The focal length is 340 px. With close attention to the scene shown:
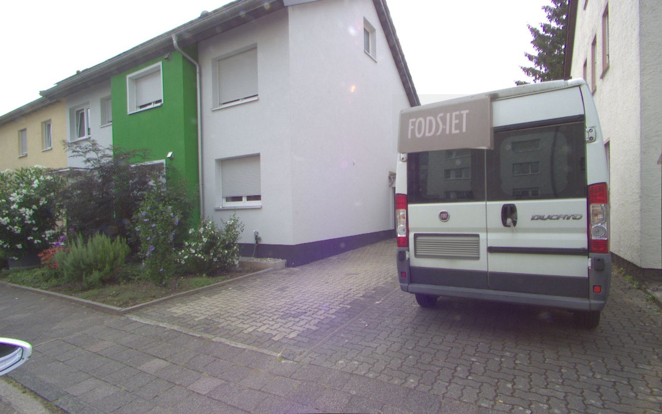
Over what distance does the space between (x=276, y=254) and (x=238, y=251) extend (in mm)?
1019

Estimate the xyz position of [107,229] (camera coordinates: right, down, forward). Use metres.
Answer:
(-5.48, 0.38, 8.28)

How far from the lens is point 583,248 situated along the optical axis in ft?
10.2

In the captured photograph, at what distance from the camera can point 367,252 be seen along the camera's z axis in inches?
402

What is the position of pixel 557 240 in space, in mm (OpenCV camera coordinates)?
(2142, 251, 3216)

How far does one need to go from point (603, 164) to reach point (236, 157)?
312 inches

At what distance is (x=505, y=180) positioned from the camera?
3.40 meters

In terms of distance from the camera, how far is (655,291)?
4895 millimetres

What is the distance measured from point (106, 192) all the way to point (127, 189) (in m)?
0.60

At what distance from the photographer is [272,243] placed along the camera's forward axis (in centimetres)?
839

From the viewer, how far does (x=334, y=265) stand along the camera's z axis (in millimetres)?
8275

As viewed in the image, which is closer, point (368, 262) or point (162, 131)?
point (368, 262)

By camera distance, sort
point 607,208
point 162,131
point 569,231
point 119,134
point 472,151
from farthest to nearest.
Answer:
point 119,134
point 162,131
point 472,151
point 569,231
point 607,208

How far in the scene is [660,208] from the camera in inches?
195

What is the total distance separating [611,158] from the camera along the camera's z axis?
2.95 m

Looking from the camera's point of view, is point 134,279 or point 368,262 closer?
point 134,279

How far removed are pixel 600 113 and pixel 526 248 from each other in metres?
1.31

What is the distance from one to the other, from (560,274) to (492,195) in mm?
932

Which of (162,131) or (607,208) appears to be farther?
(162,131)

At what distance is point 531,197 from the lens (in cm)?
328

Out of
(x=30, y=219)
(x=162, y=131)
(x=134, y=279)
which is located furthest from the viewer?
(x=162, y=131)

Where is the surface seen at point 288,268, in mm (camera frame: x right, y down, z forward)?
(-1005, 1238, 7858)

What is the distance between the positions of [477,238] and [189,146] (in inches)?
320
